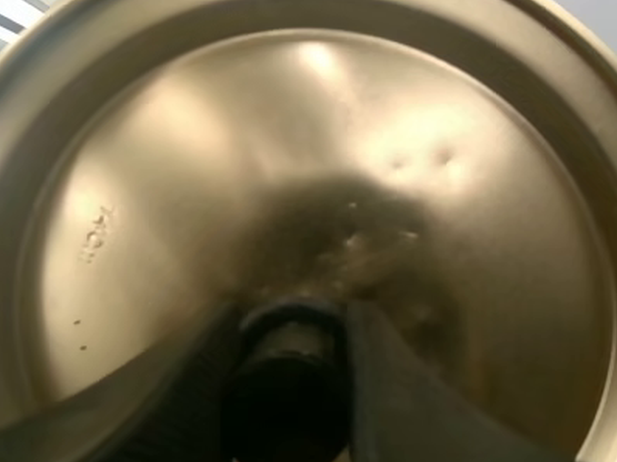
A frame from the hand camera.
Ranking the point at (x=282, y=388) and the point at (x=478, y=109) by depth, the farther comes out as the point at (x=478, y=109).
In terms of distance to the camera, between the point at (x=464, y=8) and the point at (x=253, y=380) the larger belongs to the point at (x=464, y=8).
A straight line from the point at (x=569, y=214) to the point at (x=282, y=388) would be 87mm long.
